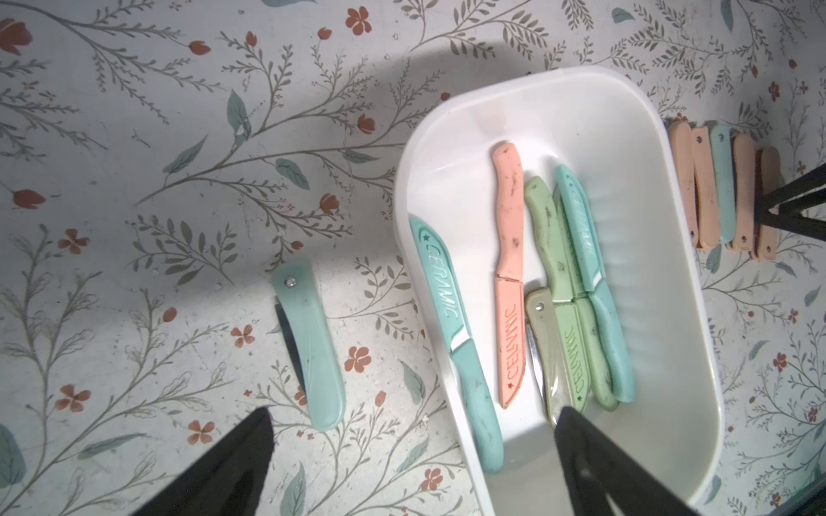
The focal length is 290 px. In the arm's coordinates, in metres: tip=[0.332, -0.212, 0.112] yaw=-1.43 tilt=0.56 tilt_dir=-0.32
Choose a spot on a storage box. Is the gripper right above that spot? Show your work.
Storage box: at (648, 267)
Spot straight below the gripper: (373, 344)
Error right in the picture ≈ 0.175 m
Error up in the picture ≈ 0.046 m
Picture right, in the arm's axes = (cos(yaw), sin(yaw)) = (cos(-1.43), sin(-1.43)) = (0.140, -0.990)
Picture up, in the arm's axes = (-sin(yaw), cos(yaw)) = (0.990, 0.140)
Move = error right × picture right + error up × picture up = 0.175 × (0.140, -0.990) + 0.046 × (0.990, 0.140) = (0.070, -0.167) m
Goal = tip + move = (0.332, -0.212) + (0.070, -0.167) = (0.402, -0.379) m
Distance to move = √(0.070² + (-0.167)²) = 0.181 m
Lined up (within 0.02 m)? 0.181 ≥ 0.02, so no
